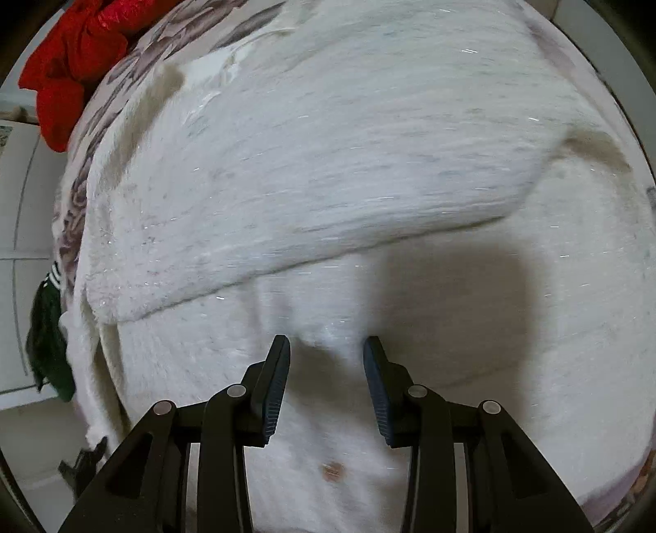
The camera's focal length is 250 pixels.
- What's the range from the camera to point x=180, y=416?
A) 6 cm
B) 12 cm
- A) 6 cm
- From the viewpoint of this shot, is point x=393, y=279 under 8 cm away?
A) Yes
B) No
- B) No
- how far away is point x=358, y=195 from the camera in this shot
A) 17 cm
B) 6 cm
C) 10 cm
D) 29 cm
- C) 10 cm
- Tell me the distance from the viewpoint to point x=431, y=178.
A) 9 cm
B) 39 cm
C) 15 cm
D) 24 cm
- A) 9 cm
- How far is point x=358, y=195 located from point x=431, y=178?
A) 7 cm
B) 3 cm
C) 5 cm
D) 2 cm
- B) 3 cm
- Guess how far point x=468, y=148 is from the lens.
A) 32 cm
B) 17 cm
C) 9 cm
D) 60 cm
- C) 9 cm
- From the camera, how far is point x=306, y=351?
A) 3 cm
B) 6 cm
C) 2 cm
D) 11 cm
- D) 11 cm
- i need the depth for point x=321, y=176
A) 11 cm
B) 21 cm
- A) 11 cm
